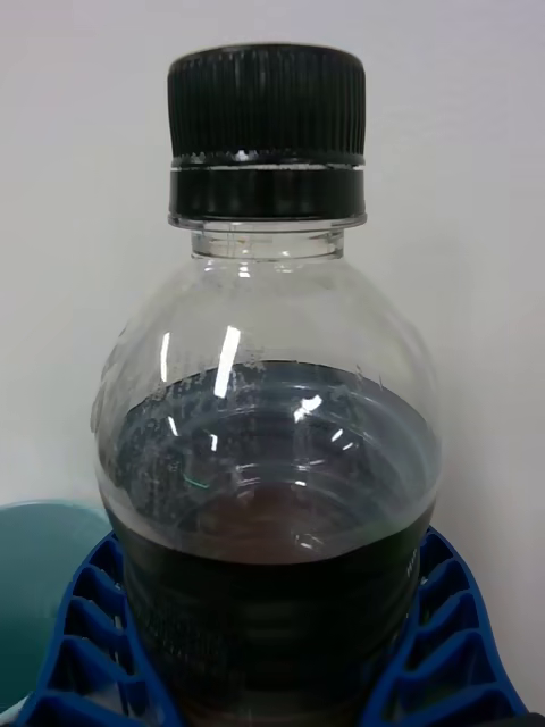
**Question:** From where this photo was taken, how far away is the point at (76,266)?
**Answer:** Roughly 9.8 inches.

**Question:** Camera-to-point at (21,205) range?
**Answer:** 9.9 inches, roughly.

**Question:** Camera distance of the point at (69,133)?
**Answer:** That's 8.8 inches.

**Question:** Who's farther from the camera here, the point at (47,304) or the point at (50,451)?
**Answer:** The point at (50,451), by depth.

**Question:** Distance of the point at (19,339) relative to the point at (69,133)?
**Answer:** It comes to 5.5 inches.

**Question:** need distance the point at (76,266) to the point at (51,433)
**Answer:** Somewhere around 5.4 inches.

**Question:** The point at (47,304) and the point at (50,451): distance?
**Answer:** It's about 4.7 inches.

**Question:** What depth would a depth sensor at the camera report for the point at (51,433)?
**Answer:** The camera is 12.7 inches from the point at (51,433).

